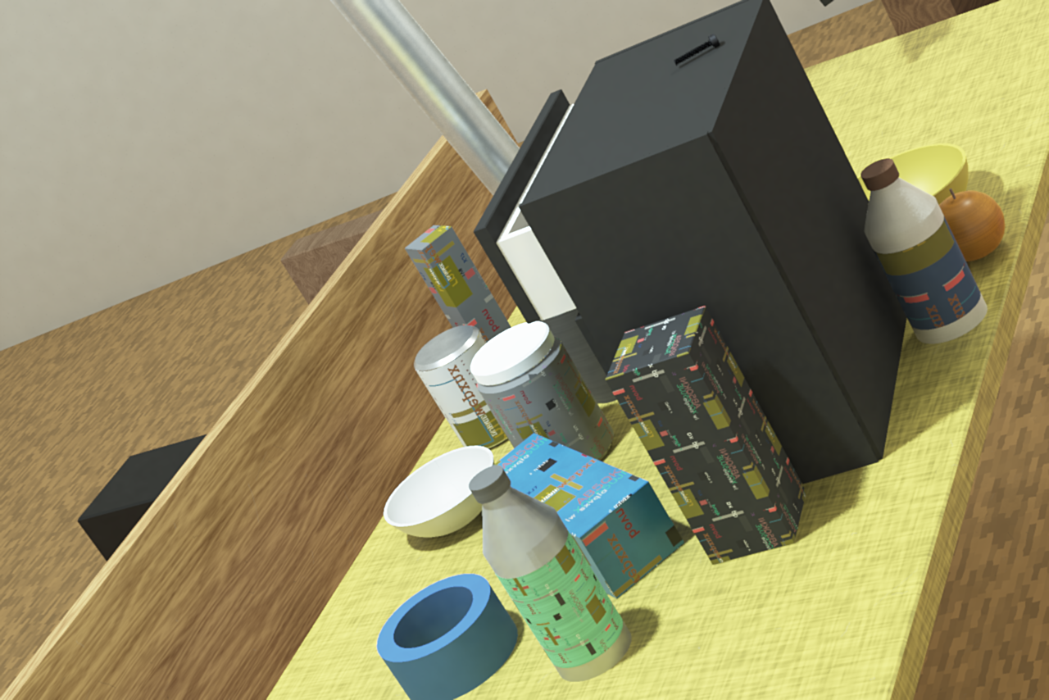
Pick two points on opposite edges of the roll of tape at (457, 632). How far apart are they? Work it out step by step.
Real size ≈ 10.6 cm
Edges: (393, 675), (501, 603)
Size in pixels = √((501 − 393)² + (675 − 603)²) = 130 px
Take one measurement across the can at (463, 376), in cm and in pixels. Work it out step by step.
Real size ≈ 12.4 cm
Edges: (438, 335), (503, 442)
Size in pixels = √((503 − 438)² + (442 − 335)²) = 125 px
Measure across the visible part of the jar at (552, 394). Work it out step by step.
Real size ≈ 8.7 cm
Edges: (501, 425), (582, 378)
Size in pixels = √((582 − 501)² + (425 − 378)²) = 94 px
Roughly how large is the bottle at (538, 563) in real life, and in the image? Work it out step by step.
Real size ≈ 18.6 cm
Edges: (481, 471), (606, 671)
Size in pixels = √((606 − 481)² + (671 − 471)²) = 236 px
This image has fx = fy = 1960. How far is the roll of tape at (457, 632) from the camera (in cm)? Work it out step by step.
Depth = focal length × real size / size in pixels = 1960 × 10.6 / 130 = 159.8 cm
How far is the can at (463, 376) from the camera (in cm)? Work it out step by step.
Depth = focal length × real size / size in pixels = 1960 × 12.4 / 125 = 194.4 cm
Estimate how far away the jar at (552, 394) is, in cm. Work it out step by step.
Depth = focal length × real size / size in pixels = 1960 × 8.7 / 94 = 181.4 cm
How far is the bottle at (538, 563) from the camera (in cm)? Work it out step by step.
Depth = focal length × real size / size in pixels = 1960 × 18.6 / 236 = 154.5 cm
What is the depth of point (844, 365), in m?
1.564
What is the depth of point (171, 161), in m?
5.791
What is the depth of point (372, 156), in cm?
560.7
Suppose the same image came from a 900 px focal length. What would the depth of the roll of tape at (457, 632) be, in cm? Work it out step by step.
Depth = focal length × real size / size in pixels = 900 × 10.6 / 130 = 73.4 cm
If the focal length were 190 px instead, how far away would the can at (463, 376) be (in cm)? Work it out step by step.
Depth = focal length × real size / size in pixels = 190 × 12.4 / 125 = 18.8 cm
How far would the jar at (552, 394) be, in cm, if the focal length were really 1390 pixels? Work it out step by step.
Depth = focal length × real size / size in pixels = 1390 × 8.7 / 94 = 128.6 cm
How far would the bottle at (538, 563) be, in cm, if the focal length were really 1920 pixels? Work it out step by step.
Depth = focal length × real size / size in pixels = 1920 × 18.6 / 236 = 151.3 cm
